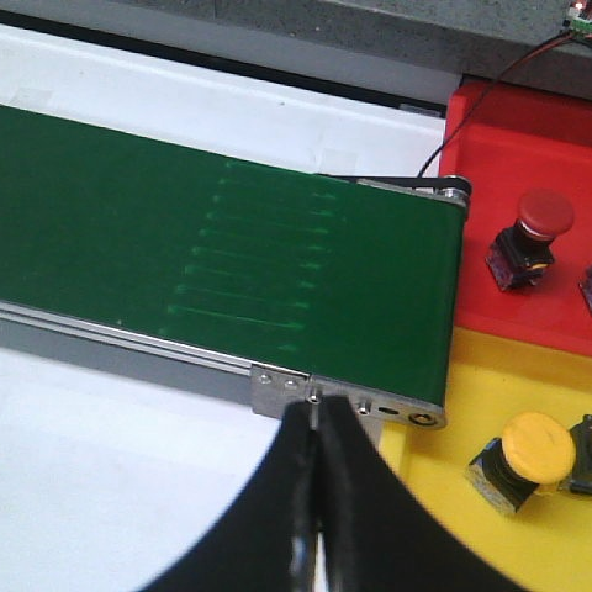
how much to nudge the hand left or right for the red button at x=544, y=209
Answer in centimeters.
From here, 15.1 cm to the right.

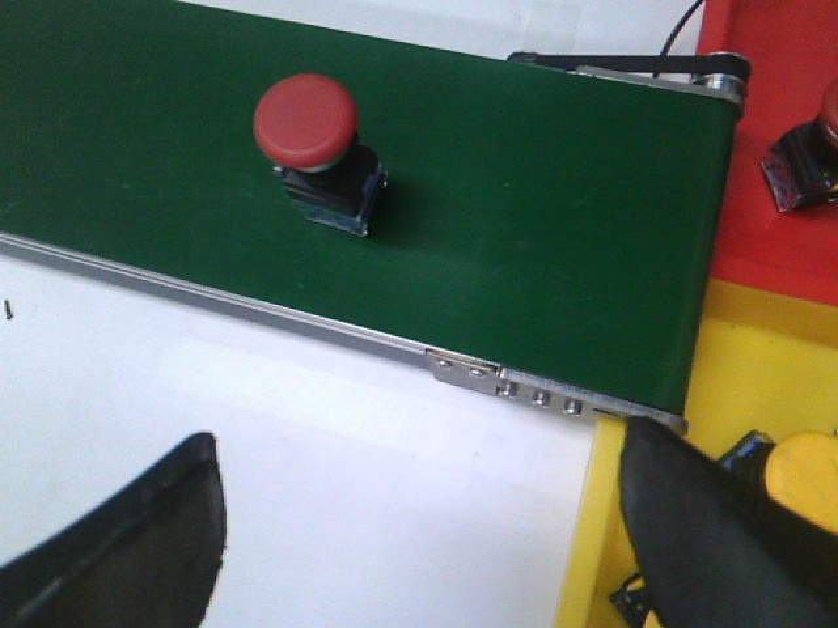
how much to nudge the hand left or right for the red tray at x=769, y=249
Answer in centimeters.
From here, 18.4 cm to the right.

